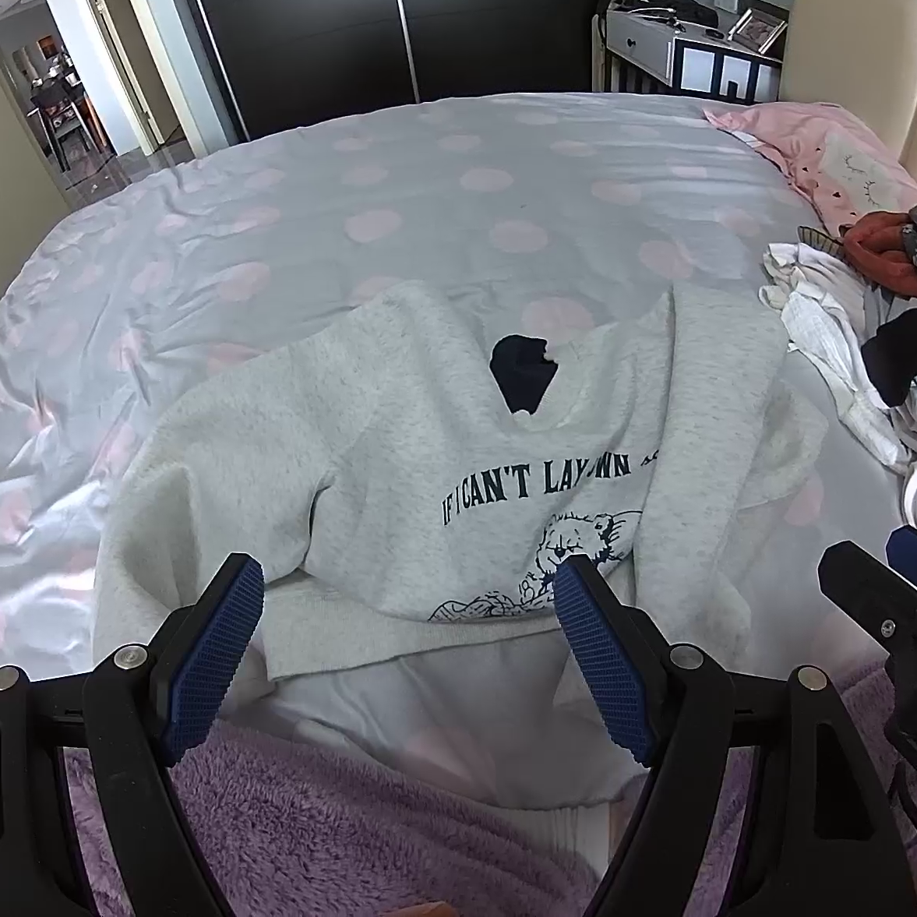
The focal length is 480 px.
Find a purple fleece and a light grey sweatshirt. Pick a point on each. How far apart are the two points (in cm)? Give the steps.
Purple fleece: at (310, 830), depth ≈ 18.8 cm
Light grey sweatshirt: at (405, 514), depth ≈ 31.6 cm
Offset across the image ≈ 16.9 cm
Depth offset = 31.6 - 18.8 = 12.8 cm
Distance = √(offset across the image² + depth offset²) = √(16.9² + 12.8²) = 21.2 cm
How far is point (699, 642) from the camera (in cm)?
24.5
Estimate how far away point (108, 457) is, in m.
0.44
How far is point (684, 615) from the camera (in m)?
0.22
